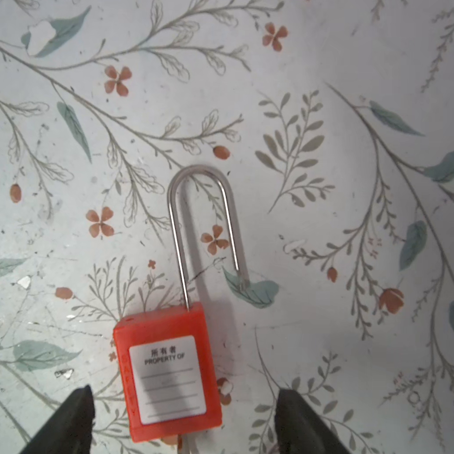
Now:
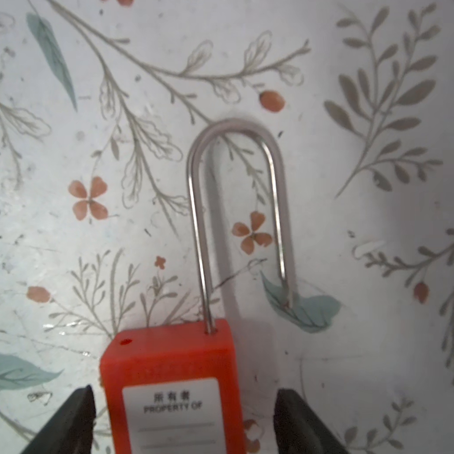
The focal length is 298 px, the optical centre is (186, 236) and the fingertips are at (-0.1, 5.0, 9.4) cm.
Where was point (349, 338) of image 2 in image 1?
[287, 310]
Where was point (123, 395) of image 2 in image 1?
[130, 352]
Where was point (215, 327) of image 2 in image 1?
[192, 304]
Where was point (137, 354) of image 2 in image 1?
[138, 322]
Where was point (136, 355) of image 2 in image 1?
[138, 323]
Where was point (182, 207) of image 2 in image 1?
[165, 224]
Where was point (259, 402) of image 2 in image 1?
[228, 363]
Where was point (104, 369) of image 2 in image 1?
[116, 336]
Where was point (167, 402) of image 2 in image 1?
[160, 355]
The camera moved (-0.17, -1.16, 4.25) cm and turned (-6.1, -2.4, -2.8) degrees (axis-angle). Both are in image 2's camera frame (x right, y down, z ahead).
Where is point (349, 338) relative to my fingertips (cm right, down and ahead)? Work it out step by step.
Same point in image 1: (287, 310)
Lens distortion: small
With the camera's turn undone = (287, 310) rotated by (6.1, 2.4, 2.8) degrees = (296, 283)
Parallax in y = 283 − 338 = -55 px
Pixels from centre = 283 − 236 = 47 px
Depth = (focal length × move down − pixels from centre × move ahead) ÷ parallax = (298 × (-1.16) − 47 × 4.25) ÷ (-55) = (-345.68 − 199.75) ÷ (-55) = -545.43 ÷ (-55) = 9.9 cm
Right of the camera ≈ 5.5 cm
Down from the camera ≈ 3.2 cm
From the fingertips = (right, down, depth) − fingertips = (5.5, 3.2, 9.9) − (-0.1, 5.0, 9.4) = (5.6, -1.8, 0.5) cm
Between the fingers? no
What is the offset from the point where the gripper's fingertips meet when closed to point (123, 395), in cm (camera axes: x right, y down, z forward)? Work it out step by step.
Same point in image 1: (130, 352)
Lens distortion: small
With the camera's turn undone = (130, 352) rotated by (6.1, 2.4, 2.8) degrees = (140, 314)
Parallax in y = 314 − 395 = -81 px
Pixels from centre = 314 − 236 = 78 px
Depth = (focal length × move down − pixels from centre × move ahead) ÷ parallax = (298 × (-1.16) − 78 × 4.25) ÷ (-81) = (-345.68 − 331.5) ÷ (-81) = -677.18 ÷ (-81) = 8.4 cm
Right of the camera ≈ -1.8 cm
Down from the camera ≈ 4.2 cm
From the fingertips = (right, down, depth) − fingertips = (-1.8, 4.2, 8.4) − (-0.1, 5.0, 9.4) = (-1.7, -0.8, -1.0) cm
Between the fingers? maybe
